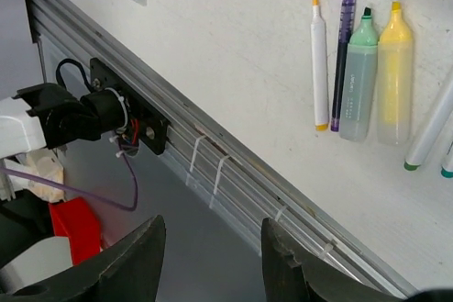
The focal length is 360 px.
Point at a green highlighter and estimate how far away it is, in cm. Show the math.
Position in the image: (358, 79)
Opposite edges: (353, 140), (366, 7)
Size in the image = sqrt((366 - 353)^2 + (140 - 7)^2) = 134 px
True size: about 10.3 cm
Distance = focal length * true size / size in the image = 360 * 10.3 / 134 = 27.7 cm
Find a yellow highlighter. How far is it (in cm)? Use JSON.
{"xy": [394, 72], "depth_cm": 26.0}
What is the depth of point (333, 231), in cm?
38.6
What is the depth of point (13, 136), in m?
0.445
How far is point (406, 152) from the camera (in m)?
0.291
